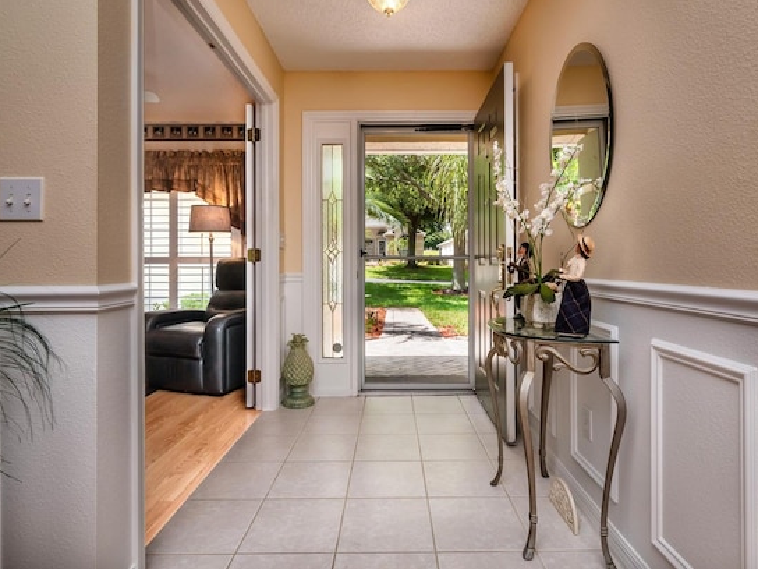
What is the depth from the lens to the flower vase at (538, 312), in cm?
163.9
